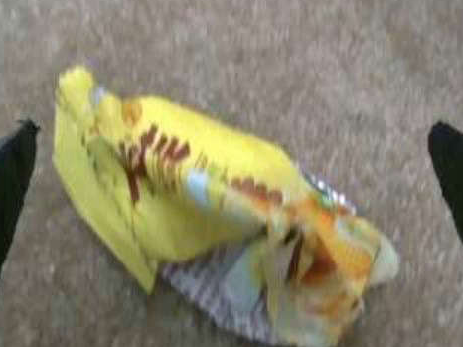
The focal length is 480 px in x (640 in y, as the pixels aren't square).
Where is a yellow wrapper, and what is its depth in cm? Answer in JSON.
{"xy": [173, 185], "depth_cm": 12.9}
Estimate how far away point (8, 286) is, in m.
0.14
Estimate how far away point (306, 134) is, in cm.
19.4
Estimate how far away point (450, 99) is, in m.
0.22
